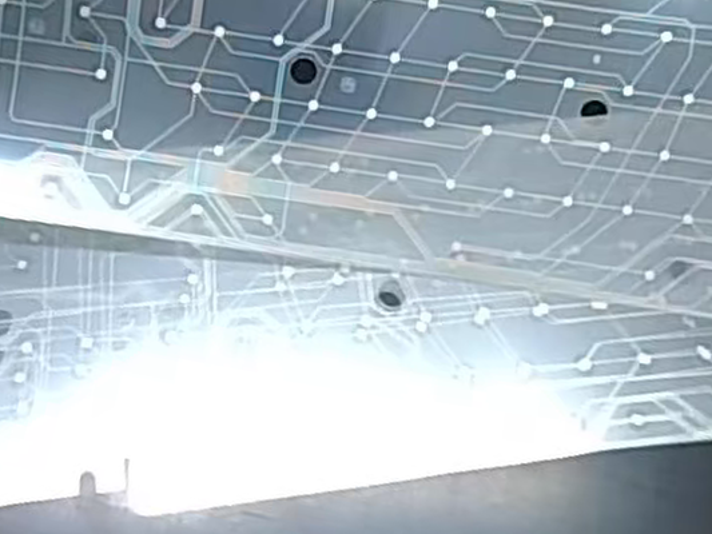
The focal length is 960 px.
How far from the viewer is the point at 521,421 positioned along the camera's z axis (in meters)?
0.30

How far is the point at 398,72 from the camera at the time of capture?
304 mm

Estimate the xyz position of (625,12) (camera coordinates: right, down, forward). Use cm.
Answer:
(8.6, -8.2, 30.4)

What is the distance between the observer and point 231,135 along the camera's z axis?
1.003 ft

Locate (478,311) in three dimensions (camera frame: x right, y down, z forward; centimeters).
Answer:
(3.9, 1.3, 31.1)

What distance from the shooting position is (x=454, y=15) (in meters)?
0.30

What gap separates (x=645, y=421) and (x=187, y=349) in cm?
14.0

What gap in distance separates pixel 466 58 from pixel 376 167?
0.05m

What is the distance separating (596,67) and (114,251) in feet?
0.55

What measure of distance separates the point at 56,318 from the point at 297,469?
0.296ft

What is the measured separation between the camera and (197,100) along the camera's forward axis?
0.30m

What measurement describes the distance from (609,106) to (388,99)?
7.1cm

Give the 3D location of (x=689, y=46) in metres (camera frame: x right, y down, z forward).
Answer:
(0.106, -0.070, 0.303)

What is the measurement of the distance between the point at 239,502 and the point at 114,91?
13.2cm

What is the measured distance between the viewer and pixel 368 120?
0.31 meters

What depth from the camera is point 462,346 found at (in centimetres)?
30.6

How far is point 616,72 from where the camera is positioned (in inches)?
12.08

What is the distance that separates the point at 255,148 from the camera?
0.31 meters
